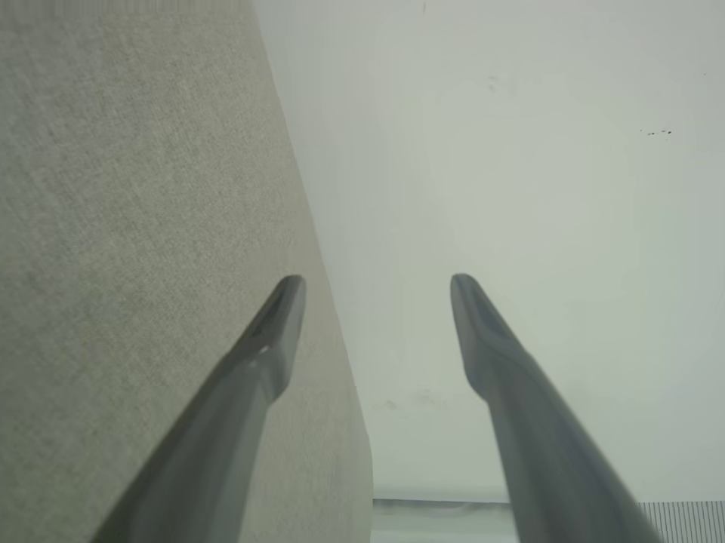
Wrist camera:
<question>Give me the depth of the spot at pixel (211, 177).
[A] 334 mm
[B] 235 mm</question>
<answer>B</answer>
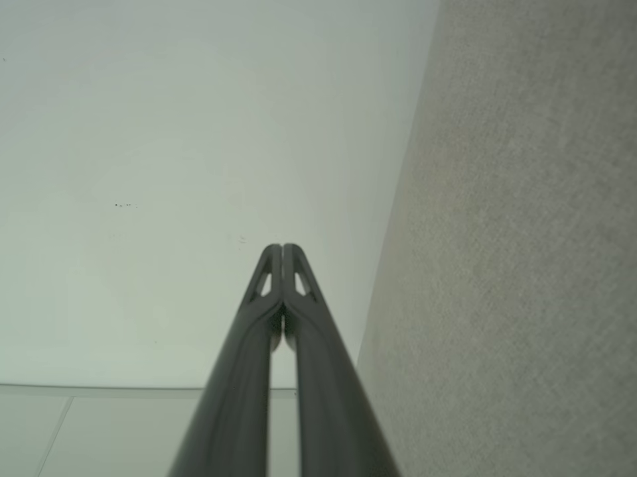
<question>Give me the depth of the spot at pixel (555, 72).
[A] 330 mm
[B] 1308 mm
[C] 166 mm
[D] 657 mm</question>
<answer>C</answer>
